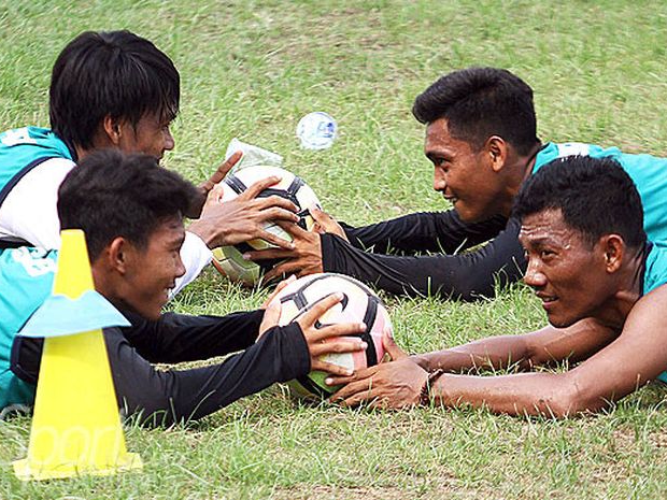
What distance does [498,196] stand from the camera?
1426 centimetres

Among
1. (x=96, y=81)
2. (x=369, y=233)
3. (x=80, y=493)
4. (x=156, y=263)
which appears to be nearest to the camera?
(x=80, y=493)

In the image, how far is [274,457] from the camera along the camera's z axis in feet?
30.4

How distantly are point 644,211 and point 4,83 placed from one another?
9.97m

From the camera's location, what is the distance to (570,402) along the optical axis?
9.96 m

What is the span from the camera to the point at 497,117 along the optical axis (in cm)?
1407

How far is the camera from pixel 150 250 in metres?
9.63

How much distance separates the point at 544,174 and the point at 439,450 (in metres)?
1.62

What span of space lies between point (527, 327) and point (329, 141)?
24.5 feet

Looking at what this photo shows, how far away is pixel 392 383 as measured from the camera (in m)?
10.4

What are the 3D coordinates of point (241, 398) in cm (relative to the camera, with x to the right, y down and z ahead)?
(-37, 60, 1017)

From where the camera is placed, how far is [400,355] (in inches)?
419

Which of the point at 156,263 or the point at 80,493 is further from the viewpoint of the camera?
the point at 156,263

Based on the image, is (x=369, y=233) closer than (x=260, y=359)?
No

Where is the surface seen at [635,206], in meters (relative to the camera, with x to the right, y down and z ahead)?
(1.26, -0.18, 10.49)

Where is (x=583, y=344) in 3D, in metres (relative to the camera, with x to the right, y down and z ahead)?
(1.13, 0.43, 11.35)

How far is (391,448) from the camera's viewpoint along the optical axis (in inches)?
372

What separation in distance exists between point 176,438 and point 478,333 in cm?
348

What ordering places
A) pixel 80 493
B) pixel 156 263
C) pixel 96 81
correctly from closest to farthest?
1. pixel 80 493
2. pixel 156 263
3. pixel 96 81

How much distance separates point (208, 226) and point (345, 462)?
4.50 m

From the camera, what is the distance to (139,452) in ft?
29.5

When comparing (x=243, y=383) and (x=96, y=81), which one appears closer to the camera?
(x=243, y=383)

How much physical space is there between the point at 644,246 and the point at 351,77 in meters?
11.9
